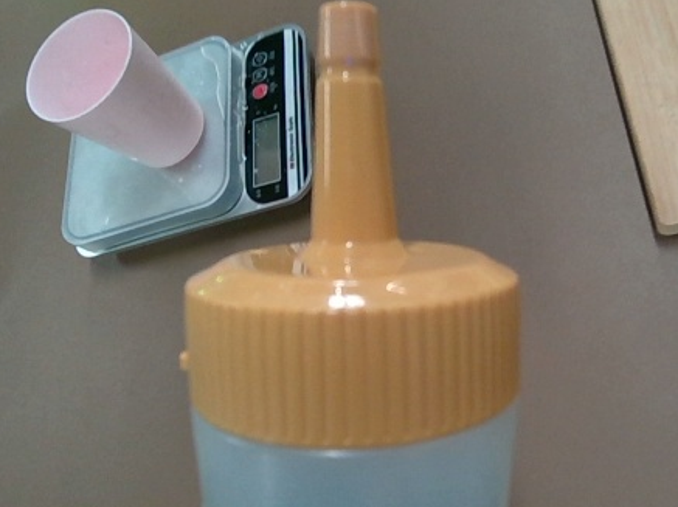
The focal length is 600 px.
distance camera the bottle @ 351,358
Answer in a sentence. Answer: From the viewpoint of this photo, the bottle @ 351,358 is 6.7 centimetres away.
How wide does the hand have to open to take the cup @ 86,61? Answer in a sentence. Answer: Side to side, the width of the cup @ 86,61 is about 6.6 centimetres.
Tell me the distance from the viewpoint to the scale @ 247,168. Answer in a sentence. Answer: The camera is separated from the scale @ 247,168 by 41.3 centimetres.
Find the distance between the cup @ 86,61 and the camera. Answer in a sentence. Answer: Relative to the camera, the cup @ 86,61 sits at a depth of 37.2 centimetres.
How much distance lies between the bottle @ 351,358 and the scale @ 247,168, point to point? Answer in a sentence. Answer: The vector from the bottle @ 351,358 to the scale @ 247,168 has a length of 37.3 centimetres.
